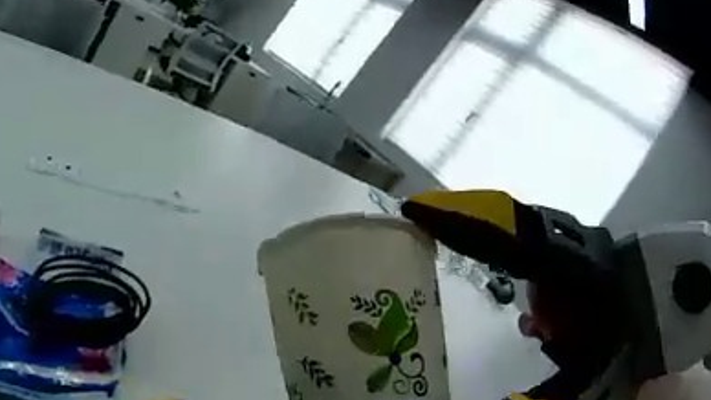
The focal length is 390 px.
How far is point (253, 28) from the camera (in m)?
4.517
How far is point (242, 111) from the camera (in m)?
3.460
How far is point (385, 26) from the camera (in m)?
3.277
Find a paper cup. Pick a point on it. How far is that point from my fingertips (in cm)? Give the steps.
Where the fingertips would meet: at (339, 384), depth: about 12.4 cm
Paper cup: at (354, 298), depth: about 11.4 cm
Forward = object depth - fingertip depth = 11.4 - 12.4 = -1.0 cm
Right of the fingertips: about 0.5 cm
Down from the fingertips: about -3.2 cm
Distance = sqrt(forward^2 + right^2 + down^2) = sqrt((-1.0)^2 + 0.5^2 + (-3.2)^2) = 3.4 cm
